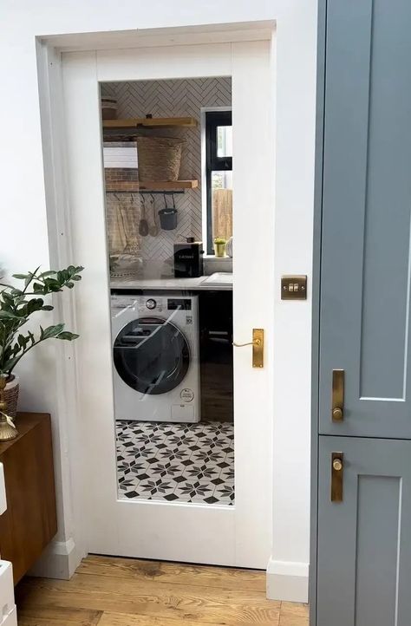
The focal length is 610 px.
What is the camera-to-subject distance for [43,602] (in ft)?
7.71

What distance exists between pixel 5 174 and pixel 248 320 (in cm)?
105

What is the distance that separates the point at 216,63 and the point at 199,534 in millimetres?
1838

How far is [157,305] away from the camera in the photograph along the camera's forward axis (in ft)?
8.15

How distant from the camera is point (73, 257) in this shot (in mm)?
2418

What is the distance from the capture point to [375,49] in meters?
1.42

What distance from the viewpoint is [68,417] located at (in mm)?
2469

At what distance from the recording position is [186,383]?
252 centimetres

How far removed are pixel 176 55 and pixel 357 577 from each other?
5.97 ft

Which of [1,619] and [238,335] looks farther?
[238,335]

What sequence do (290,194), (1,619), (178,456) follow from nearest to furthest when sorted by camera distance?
1. (1,619)
2. (290,194)
3. (178,456)

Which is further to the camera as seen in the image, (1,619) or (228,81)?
(228,81)

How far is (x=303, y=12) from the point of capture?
195 cm

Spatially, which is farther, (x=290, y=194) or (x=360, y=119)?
(x=290, y=194)

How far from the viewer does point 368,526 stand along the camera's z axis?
1.64 meters

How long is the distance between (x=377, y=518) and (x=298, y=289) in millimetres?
814

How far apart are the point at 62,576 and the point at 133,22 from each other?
2.12 m

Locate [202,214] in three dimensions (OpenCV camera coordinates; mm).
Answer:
(-12, -380, 2355)

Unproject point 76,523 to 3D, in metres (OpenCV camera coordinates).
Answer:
(-0.54, 0.88, 2.56)

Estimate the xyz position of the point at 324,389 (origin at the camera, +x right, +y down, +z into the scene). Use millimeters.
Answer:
(310, 200, 1587)

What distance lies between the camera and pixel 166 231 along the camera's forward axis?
7.85 ft

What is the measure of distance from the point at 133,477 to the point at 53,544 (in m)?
0.41

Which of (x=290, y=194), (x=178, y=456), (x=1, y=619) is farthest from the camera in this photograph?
(x=178, y=456)
